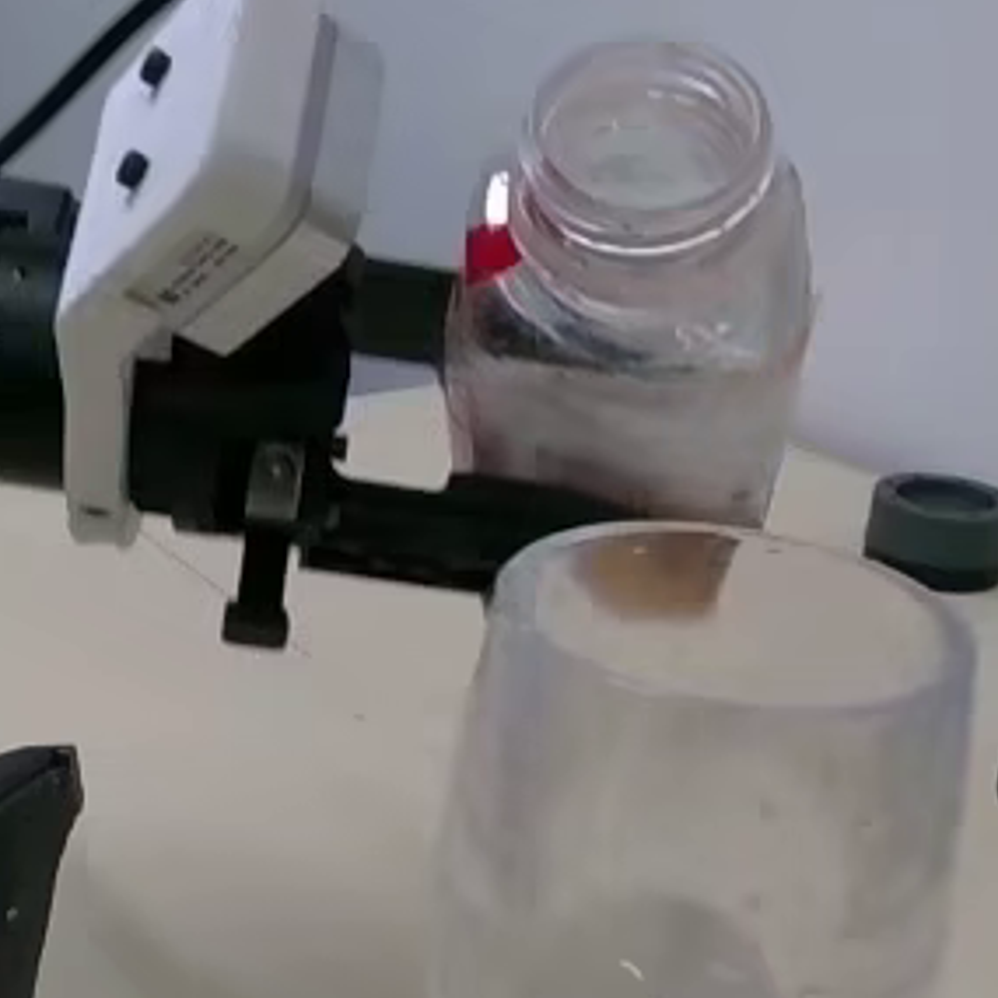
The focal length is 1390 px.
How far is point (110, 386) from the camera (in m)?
0.241
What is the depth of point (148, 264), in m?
0.214
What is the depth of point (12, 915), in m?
0.089
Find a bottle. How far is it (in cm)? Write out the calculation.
Pixel: (628, 323)
Edges: (467, 235), (809, 309)
Size in the image = √((809 − 467)² + (309 − 235)²) = 350 px
Real size ≈ 6.2 cm
Distance = focal length × real size ÷ size in the image = 1390 × 6.2 ÷ 350 = 24.6 cm
